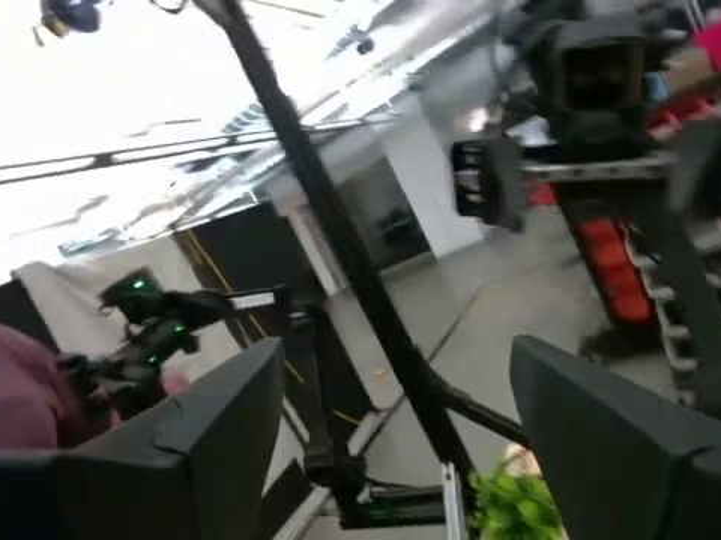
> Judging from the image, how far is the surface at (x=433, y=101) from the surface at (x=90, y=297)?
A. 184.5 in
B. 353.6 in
A
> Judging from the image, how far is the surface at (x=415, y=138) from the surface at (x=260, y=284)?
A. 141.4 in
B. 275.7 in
A
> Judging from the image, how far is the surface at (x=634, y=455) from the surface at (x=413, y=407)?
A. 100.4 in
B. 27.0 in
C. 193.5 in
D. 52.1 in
B
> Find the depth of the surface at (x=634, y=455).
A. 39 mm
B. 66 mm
B
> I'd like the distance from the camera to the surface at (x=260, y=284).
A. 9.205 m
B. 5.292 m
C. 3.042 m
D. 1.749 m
C
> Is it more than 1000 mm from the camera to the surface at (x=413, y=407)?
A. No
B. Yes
A
